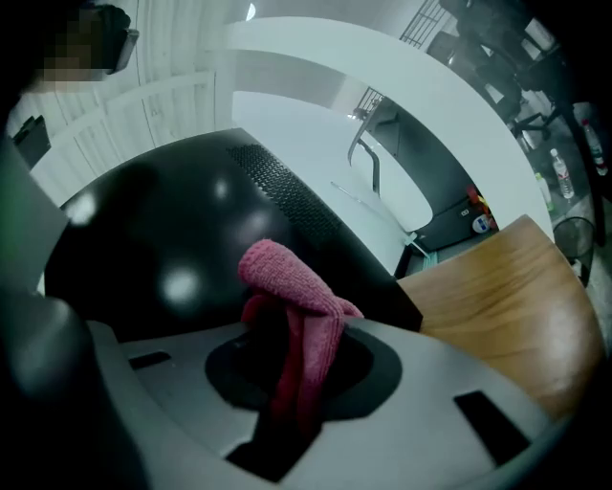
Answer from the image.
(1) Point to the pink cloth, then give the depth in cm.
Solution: [292, 287], 7.5 cm
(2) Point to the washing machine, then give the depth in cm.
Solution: not visible
